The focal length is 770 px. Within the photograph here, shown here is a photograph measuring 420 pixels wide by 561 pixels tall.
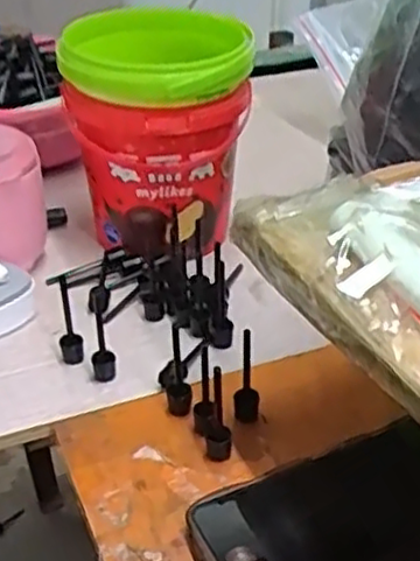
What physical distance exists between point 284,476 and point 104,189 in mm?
265

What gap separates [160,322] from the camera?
0.530 metres

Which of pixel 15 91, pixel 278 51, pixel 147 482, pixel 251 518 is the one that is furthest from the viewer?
pixel 278 51

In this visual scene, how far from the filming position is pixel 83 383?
1.599ft

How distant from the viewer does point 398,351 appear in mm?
298

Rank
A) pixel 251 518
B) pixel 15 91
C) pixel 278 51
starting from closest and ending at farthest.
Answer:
pixel 251 518 < pixel 15 91 < pixel 278 51

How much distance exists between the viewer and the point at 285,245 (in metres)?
0.361

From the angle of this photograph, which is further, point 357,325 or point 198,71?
point 198,71

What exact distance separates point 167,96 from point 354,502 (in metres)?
0.282

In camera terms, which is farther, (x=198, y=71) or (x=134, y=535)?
(x=198, y=71)

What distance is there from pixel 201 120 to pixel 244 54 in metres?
0.051

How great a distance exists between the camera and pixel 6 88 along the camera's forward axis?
68.7cm

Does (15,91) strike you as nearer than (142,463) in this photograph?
No

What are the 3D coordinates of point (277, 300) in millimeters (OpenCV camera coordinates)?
(49, 15, 563)

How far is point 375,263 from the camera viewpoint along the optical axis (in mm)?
330

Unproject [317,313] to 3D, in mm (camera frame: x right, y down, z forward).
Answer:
(47, 14, 331)

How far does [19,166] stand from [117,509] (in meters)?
0.256

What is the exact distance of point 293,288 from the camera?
13.87 inches

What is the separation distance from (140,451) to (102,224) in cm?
22.2

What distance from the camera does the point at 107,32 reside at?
0.585 m

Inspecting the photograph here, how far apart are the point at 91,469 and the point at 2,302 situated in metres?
0.152

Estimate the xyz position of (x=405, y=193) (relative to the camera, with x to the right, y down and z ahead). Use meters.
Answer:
(0.094, -0.042, 0.373)

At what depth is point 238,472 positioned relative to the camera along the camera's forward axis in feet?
1.360
